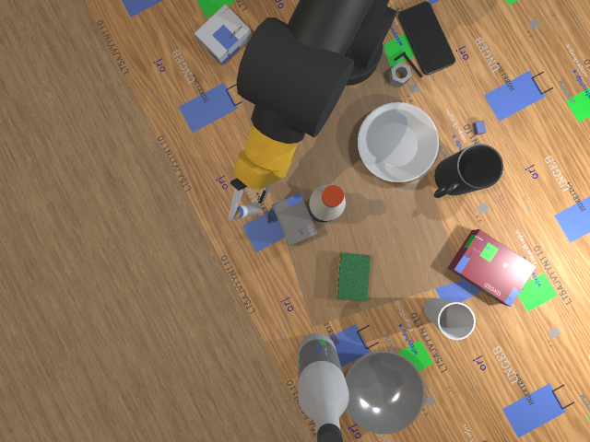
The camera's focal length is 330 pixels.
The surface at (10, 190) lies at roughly 1371 millimeters from the camera.
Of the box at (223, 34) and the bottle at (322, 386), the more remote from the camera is the box.
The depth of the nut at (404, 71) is 687 millimeters.
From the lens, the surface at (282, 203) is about 635 millimeters away.
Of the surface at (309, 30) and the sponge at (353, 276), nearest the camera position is the surface at (309, 30).
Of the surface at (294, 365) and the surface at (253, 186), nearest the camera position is the surface at (253, 186).
